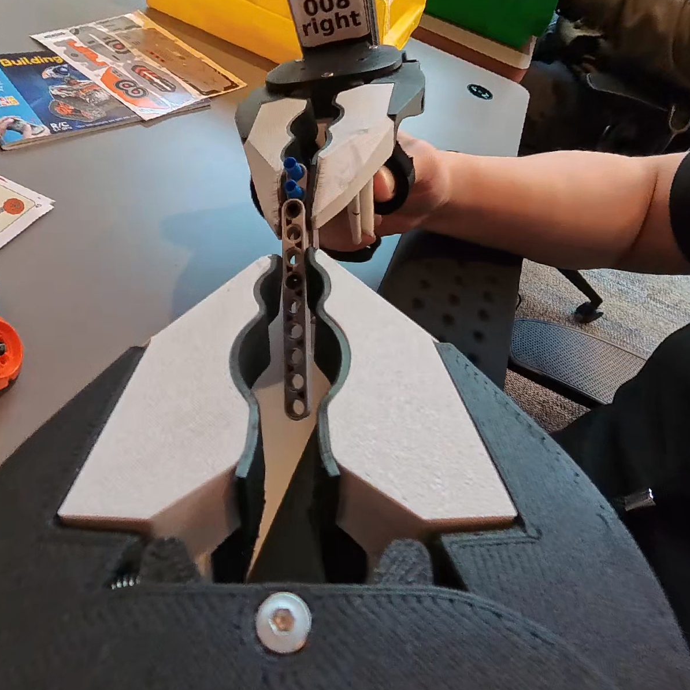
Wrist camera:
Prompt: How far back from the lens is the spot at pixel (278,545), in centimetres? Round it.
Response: About 22 centimetres.

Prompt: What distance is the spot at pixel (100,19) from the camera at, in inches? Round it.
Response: About 17 inches.

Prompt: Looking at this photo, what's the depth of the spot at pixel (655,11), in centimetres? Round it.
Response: About 76 centimetres.

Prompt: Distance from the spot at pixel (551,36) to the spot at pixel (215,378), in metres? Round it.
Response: About 1.19 metres.

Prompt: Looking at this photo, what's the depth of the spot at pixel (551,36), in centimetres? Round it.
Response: About 97 centimetres.

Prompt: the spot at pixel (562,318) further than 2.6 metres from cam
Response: No.

